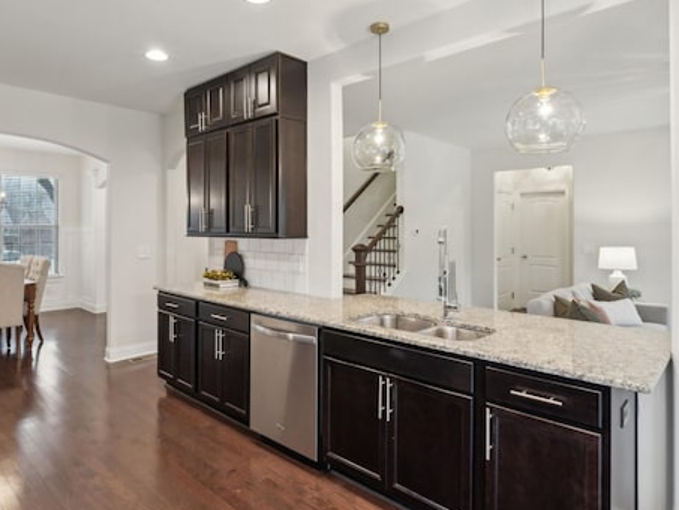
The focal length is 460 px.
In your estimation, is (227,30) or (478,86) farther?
(478,86)

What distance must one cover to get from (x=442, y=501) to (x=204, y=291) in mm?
2432

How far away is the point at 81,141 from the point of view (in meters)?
4.58

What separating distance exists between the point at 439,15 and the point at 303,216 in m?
1.68

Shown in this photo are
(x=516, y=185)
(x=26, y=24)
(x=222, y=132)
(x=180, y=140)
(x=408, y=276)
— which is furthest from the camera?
(x=516, y=185)

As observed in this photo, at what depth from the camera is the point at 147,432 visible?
10.6 ft

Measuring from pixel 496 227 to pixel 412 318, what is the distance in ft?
17.8

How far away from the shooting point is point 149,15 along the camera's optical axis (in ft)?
9.19

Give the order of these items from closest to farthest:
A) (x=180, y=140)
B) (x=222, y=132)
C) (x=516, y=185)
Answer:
(x=222, y=132), (x=180, y=140), (x=516, y=185)

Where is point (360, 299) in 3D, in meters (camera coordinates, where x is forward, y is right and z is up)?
(3.63, 0.15, -0.34)

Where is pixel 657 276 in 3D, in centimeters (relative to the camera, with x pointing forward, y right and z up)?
(664, 423, -28)

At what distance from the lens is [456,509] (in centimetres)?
222

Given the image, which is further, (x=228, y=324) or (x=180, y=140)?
(x=180, y=140)

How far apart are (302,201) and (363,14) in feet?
4.62

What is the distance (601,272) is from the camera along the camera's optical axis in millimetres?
6973

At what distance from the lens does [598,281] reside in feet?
22.9

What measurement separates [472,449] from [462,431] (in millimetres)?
82

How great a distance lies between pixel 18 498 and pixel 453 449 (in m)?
2.26

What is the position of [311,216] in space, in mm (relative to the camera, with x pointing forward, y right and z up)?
(3678, -238, 308)

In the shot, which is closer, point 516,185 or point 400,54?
point 400,54

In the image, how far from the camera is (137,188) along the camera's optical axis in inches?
198

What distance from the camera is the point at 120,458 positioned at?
9.33 feet

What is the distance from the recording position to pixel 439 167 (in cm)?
725
